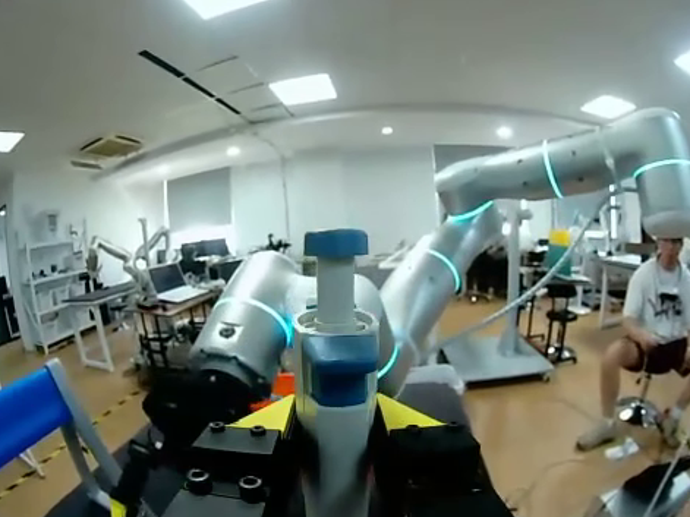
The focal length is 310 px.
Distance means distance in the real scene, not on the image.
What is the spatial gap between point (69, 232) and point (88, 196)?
2.555 feet

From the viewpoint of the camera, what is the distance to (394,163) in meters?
5.12

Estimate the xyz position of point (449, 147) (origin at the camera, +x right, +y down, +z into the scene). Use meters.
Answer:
(1.843, -1.991, 5.066)

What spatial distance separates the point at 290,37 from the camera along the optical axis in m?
1.90

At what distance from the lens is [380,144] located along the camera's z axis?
5029 mm

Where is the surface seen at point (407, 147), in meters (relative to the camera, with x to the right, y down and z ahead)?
(1.096, -1.939, 5.091)

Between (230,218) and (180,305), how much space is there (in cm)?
395.8

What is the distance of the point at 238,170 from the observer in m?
5.44

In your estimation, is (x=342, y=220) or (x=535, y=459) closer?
(x=535, y=459)

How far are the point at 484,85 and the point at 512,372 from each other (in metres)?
2.86

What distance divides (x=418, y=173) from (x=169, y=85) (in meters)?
4.09

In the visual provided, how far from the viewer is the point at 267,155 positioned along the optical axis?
5115mm

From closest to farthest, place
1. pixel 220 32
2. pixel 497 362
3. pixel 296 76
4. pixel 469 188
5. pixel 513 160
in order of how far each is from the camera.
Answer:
pixel 513 160 < pixel 469 188 < pixel 220 32 < pixel 497 362 < pixel 296 76

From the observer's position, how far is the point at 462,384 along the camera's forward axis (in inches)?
61.75

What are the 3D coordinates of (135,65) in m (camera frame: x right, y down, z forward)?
(-1.599, -1.564, 1.665)

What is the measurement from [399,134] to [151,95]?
3.44 meters

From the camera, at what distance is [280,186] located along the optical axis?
535.9 centimetres

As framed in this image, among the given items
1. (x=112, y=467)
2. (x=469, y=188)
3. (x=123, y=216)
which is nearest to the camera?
(x=112, y=467)

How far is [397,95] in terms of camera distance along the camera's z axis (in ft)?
10.61

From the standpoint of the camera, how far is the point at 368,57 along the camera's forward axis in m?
2.33

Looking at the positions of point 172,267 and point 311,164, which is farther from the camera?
point 311,164

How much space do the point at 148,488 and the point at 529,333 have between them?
10.328 feet

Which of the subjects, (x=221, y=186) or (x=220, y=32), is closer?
(x=220, y=32)
